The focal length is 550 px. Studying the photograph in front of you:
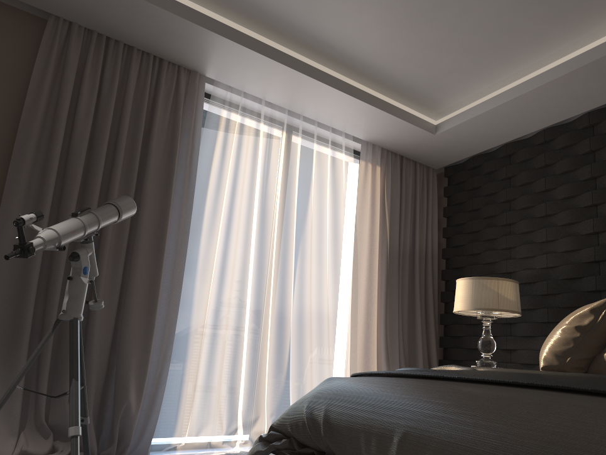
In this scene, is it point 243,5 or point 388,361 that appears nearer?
point 243,5

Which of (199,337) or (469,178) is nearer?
(199,337)

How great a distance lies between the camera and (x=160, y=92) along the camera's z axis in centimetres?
371

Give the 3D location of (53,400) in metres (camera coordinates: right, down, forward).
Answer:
(-1.30, 0.91, 3.08)

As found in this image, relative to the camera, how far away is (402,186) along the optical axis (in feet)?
16.3

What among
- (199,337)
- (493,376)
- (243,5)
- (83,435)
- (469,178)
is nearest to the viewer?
(493,376)

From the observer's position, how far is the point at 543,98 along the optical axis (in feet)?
12.2

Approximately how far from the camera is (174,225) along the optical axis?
364cm

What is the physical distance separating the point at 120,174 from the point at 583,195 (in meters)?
3.09

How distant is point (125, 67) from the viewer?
12.0 feet

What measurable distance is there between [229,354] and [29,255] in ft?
5.74

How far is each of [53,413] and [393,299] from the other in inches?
104

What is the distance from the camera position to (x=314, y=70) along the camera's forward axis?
383cm

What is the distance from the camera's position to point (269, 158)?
165 inches

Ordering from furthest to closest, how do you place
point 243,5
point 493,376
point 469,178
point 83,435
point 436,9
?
point 469,178
point 243,5
point 436,9
point 83,435
point 493,376

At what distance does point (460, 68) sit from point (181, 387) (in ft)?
9.30

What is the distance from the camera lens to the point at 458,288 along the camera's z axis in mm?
3739

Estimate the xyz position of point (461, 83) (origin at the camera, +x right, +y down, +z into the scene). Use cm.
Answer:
(117, -107, 398)

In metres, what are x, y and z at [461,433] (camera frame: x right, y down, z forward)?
(0.43, 0.56, 1.48)

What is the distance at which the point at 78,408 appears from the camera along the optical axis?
2445 mm

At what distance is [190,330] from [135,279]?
1.75 feet

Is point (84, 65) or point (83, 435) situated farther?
point (84, 65)

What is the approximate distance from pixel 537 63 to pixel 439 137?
1.10m
